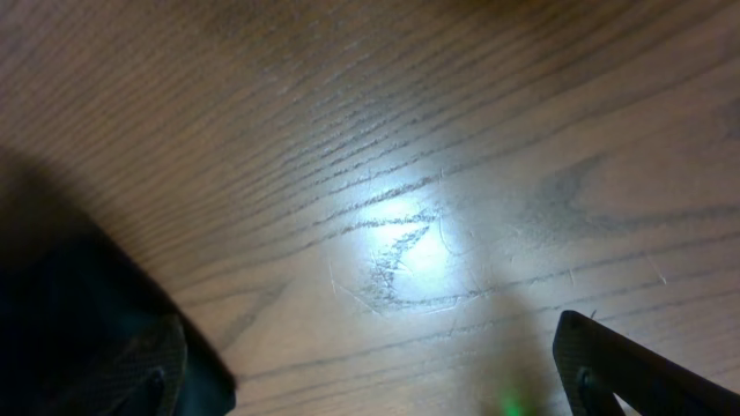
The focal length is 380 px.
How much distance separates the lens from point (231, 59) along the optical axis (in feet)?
0.491

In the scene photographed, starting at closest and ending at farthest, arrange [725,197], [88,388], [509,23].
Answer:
1. [88,388]
2. [509,23]
3. [725,197]

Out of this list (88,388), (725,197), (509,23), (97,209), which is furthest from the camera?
(97,209)

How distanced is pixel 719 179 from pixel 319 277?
0.181 meters

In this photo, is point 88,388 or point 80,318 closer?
point 88,388

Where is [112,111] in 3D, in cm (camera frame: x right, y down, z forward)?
(-11.3, -4.2, 16.6)

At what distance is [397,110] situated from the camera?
152mm

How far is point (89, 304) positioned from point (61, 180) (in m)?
0.069

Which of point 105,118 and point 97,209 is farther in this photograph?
point 97,209

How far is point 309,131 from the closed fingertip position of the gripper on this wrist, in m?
0.097

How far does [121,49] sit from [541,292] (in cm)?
21.9

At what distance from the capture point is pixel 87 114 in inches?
6.63

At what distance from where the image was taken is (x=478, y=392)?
0.225 m

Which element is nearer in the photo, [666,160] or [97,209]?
[666,160]

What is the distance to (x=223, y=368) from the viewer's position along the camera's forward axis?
9.52 inches

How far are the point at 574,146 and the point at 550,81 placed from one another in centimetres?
2.9

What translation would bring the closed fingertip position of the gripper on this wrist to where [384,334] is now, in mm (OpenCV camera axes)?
(10, 37, 116)

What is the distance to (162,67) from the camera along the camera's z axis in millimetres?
154

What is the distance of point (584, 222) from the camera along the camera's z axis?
16.6 cm

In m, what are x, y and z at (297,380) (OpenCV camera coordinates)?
(-0.044, 0.111, 0.239)

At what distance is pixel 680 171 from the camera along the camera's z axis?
0.151 metres

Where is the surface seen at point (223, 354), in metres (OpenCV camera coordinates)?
(-0.090, 0.093, 0.234)

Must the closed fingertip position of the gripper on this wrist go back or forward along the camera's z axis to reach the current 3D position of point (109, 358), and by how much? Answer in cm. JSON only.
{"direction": "back", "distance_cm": 2.3}

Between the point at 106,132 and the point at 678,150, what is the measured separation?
24.5 centimetres

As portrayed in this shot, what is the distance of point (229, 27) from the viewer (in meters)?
0.144

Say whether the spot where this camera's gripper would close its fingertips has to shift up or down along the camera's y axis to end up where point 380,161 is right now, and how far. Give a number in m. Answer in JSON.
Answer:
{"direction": "up", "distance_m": 0.054}

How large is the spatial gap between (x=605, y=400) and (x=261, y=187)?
0.148 meters
